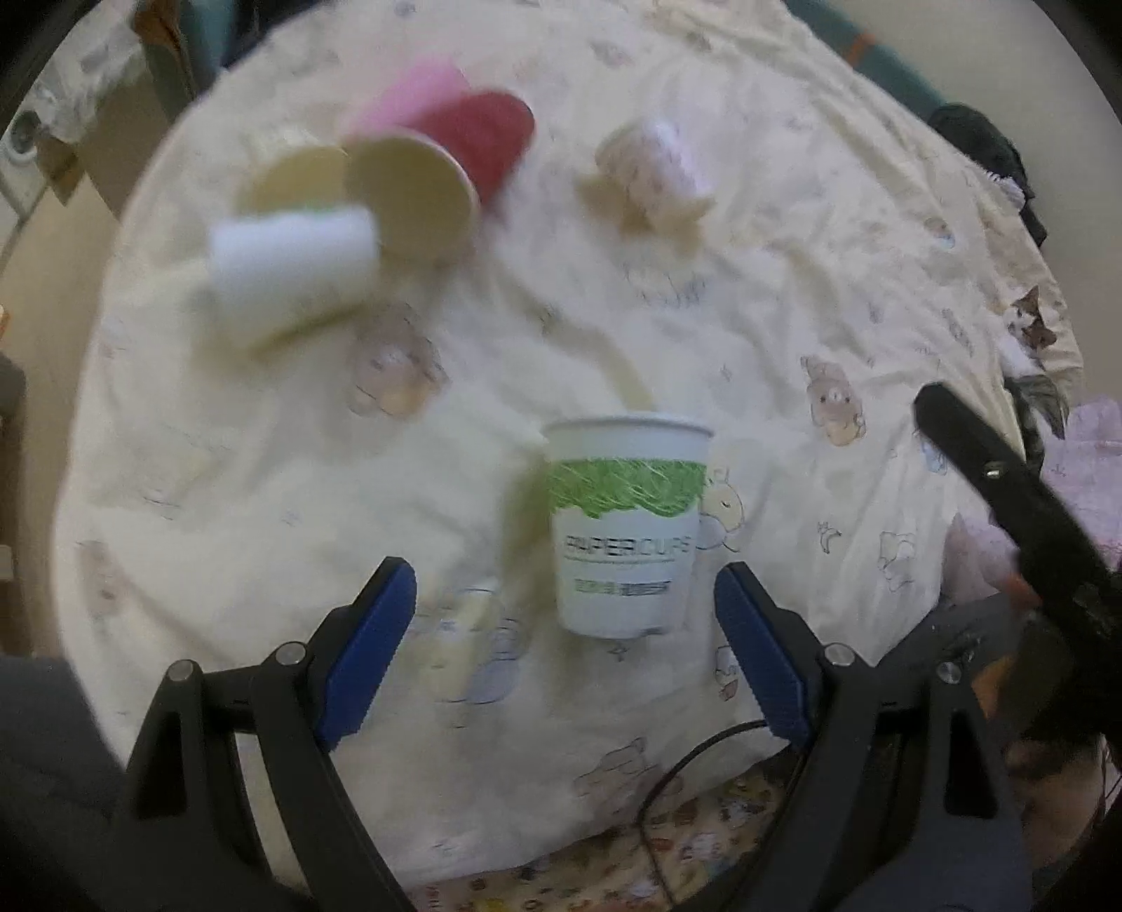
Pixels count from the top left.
Question: Tell me the width of the smooth paper cup in the real world. I need it in centimetres. A rough figure will do. Number only.
Answer: 6

Question: At what distance from the camera does the smooth paper cup appear (centimetres)? A rough figure will do. Number only.
Answer: 15

